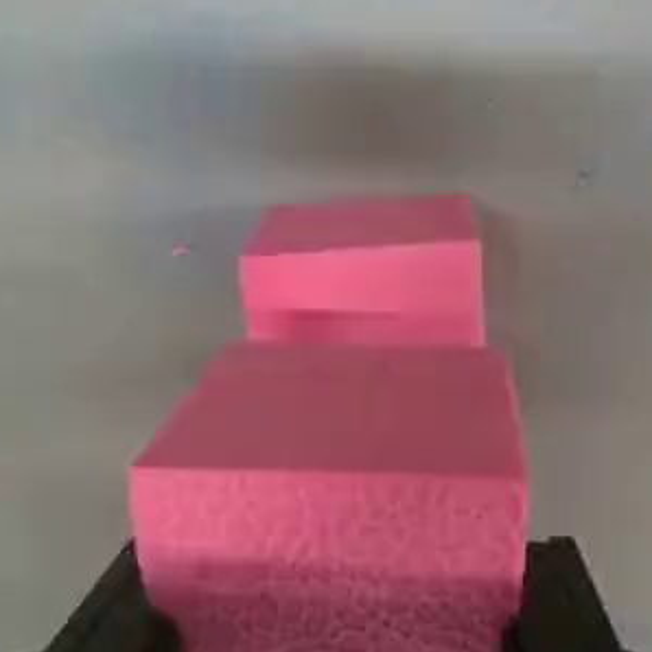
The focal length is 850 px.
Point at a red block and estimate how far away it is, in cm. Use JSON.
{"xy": [329, 497], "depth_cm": 11.8}
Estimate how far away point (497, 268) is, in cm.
27.8
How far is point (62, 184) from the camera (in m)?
0.267
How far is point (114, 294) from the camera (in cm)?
27.8
